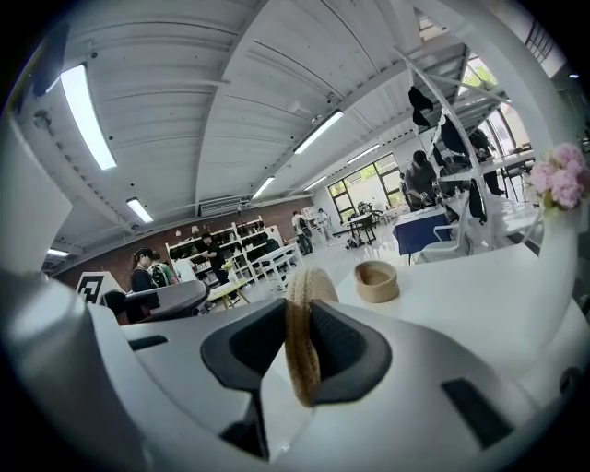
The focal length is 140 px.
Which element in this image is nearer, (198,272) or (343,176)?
(198,272)

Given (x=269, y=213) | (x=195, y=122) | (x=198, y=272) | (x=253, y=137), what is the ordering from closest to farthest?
1. (x=195, y=122)
2. (x=253, y=137)
3. (x=198, y=272)
4. (x=269, y=213)

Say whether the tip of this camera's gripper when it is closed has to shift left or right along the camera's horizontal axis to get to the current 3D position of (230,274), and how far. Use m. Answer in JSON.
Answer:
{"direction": "left", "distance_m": 0.897}

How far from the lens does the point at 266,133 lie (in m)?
2.118

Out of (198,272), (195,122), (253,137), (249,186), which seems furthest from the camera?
(249,186)

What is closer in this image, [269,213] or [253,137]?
[253,137]

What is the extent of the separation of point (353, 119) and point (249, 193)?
3.698m

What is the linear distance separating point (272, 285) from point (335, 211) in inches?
132.09

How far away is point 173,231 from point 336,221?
17.847ft

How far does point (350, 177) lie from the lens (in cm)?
453.4

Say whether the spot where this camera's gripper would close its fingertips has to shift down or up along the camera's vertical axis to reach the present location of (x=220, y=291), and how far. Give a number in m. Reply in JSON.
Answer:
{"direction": "down", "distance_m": 0.661}

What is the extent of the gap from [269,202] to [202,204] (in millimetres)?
2193

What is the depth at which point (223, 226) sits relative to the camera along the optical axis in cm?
415.8

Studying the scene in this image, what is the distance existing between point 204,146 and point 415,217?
3022 mm

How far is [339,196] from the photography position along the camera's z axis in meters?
4.788

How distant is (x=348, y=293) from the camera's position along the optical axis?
0.530 m

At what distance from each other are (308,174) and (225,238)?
136.80 inches

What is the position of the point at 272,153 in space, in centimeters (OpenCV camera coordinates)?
(-62.5, -180.7, 284.3)

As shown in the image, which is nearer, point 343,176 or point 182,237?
point 182,237

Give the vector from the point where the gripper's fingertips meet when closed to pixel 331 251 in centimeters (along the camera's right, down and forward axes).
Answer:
(95.9, 48.1, 405.3)

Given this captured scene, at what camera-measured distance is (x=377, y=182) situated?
420.6cm

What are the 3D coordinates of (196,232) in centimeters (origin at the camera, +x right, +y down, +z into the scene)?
(-300.8, -2.7, 350.2)

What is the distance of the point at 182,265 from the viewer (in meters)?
2.740

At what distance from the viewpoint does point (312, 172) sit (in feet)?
15.062

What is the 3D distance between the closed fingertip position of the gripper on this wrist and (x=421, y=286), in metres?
0.491

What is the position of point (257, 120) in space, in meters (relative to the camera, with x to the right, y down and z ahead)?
(-0.655, -1.747, 1.740)

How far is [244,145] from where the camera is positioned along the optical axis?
2.200m
